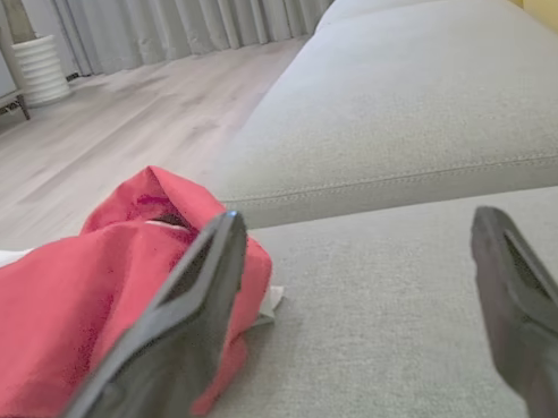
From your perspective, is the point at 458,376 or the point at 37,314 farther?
the point at 37,314

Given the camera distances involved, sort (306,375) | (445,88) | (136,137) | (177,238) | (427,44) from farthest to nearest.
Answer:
(136,137) → (427,44) → (445,88) → (177,238) → (306,375)

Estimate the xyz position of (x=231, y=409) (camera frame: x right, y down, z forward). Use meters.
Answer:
(-0.021, 0.092, 0.264)

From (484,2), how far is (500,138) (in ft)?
2.81

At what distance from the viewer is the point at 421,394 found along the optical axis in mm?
243

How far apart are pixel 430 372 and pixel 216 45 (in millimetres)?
3799

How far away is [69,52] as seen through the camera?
3.99m

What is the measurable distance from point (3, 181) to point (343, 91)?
1717 mm

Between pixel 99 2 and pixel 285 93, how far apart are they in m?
3.40

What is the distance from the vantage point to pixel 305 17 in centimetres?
361.8

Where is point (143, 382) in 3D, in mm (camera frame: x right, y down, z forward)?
(-18, 23, 77)

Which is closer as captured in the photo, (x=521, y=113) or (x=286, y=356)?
(x=286, y=356)

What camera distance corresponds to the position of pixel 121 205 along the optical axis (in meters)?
0.37

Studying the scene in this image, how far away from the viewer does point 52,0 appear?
384.9cm

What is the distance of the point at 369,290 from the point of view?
0.32 m

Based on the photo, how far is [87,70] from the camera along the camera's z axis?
159.77 inches

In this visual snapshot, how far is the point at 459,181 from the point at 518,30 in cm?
54.2

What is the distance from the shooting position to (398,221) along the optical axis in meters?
0.41

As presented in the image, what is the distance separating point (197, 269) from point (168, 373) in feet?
0.08

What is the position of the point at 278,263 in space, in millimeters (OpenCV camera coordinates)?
(0, 37, 382)

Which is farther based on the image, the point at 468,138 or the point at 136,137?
the point at 136,137

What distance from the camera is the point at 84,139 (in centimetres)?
242.2

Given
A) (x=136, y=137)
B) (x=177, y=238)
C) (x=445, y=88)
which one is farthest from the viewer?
(x=136, y=137)
